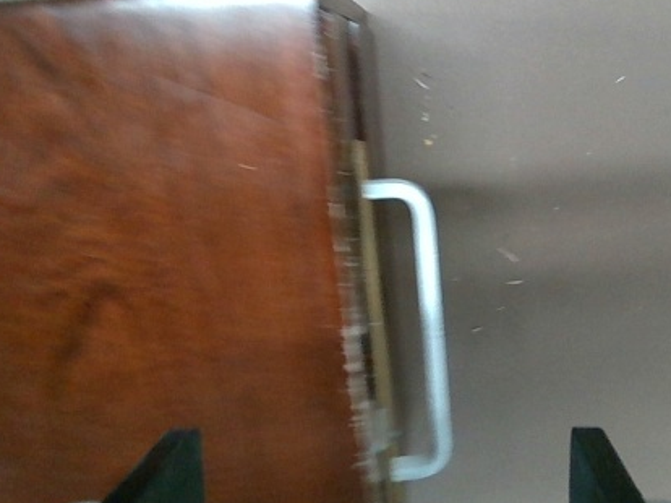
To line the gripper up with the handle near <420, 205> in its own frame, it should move 0.01 m to the right and 0.05 m up.
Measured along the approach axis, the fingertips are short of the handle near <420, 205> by 0.16 m.
